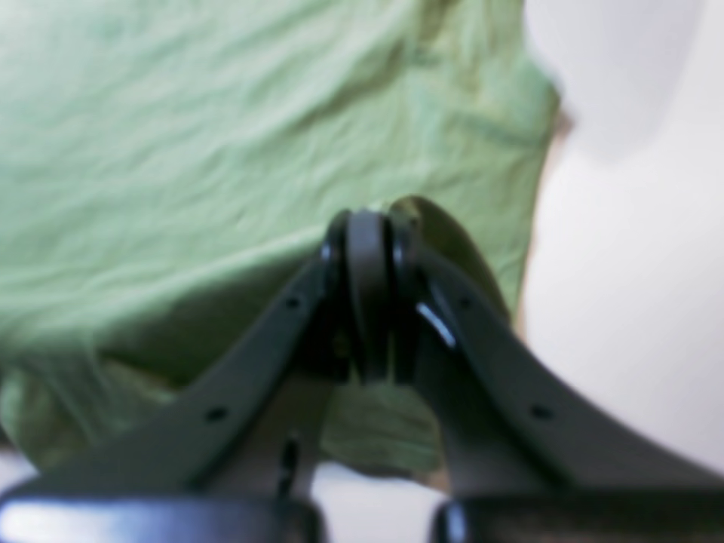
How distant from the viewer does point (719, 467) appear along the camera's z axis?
0.558 feet

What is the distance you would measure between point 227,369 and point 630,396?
186mm

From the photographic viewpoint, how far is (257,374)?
0.220ft

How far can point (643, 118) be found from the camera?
0.22 metres

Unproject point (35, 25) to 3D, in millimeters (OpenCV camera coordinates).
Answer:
(-198, -150, 259)

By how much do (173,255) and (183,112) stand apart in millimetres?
91

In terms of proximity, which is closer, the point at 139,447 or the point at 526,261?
the point at 139,447

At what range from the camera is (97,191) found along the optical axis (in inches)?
8.47

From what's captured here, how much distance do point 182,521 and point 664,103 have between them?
0.28 metres

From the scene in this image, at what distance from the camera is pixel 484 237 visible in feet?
0.67

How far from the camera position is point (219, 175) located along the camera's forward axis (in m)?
0.22

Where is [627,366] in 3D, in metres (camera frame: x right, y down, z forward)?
(0.123, 0.044, 0.184)

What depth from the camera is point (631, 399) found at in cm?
18.0

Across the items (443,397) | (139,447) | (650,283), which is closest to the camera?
(139,447)

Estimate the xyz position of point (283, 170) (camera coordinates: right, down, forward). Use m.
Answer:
(-0.042, -0.055, 0.225)

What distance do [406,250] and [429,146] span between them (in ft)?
0.47

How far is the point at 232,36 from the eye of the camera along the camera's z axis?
0.25 m

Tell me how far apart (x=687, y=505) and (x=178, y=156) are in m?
0.24

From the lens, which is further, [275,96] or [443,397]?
[275,96]

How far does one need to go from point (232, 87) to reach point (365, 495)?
22.5 cm

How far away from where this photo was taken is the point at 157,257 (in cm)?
20.3

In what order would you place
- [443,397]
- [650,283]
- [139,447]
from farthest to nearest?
[650,283]
[443,397]
[139,447]
